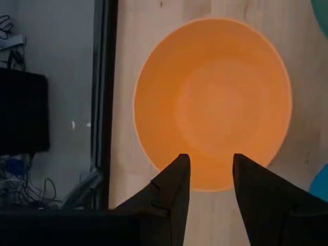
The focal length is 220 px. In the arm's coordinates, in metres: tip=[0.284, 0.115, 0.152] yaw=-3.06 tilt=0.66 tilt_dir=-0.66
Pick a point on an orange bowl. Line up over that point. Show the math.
Orange bowl: at (213, 96)
Spot straight below the gripper: (264, 153)
Error right in the picture ≈ -0.070 m
Error up in the picture ≈ 0.068 m
Picture right, in the arm's axes = (cos(yaw), sin(yaw)) = (cos(-3.06), sin(-3.06)) = (-0.997, -0.082)
Picture up, in the arm's axes = (-sin(yaw), cos(yaw)) = (0.082, -0.997)
Move = error right * picture right + error up * picture up = -0.070 * (-0.997, -0.082) + 0.068 * (0.082, -0.997) = (0.075, -0.062) m
Target = tip + move = (0.284, 0.115) + (0.075, -0.062) = (0.359, 0.053) m
Distance to move = sqrt(0.075^2 + (-0.062)^2) = 0.097 m
Lined up before moving (within 0.02 m)? 0.097 >= 0.02, so no
